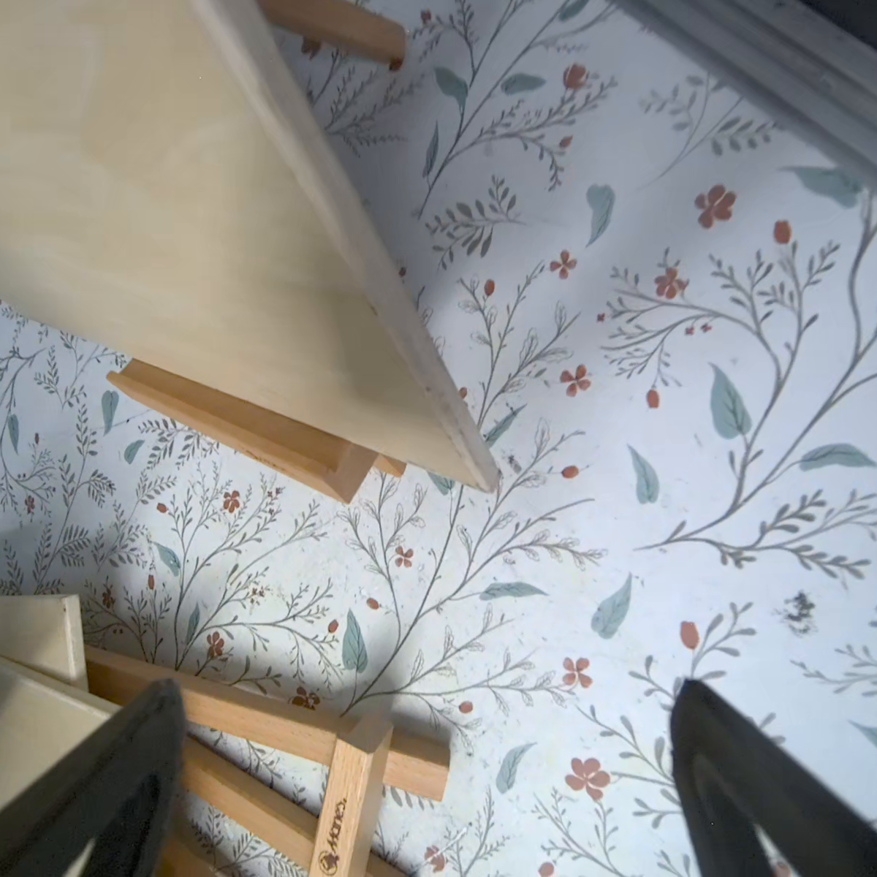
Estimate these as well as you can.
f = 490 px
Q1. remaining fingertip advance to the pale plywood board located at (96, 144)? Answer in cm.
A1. 5.0cm

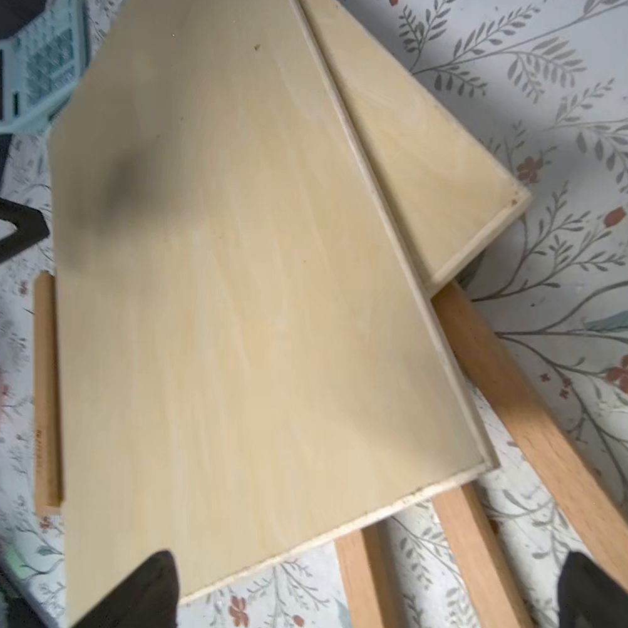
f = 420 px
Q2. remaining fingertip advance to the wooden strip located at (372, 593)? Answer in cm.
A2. 7.2cm

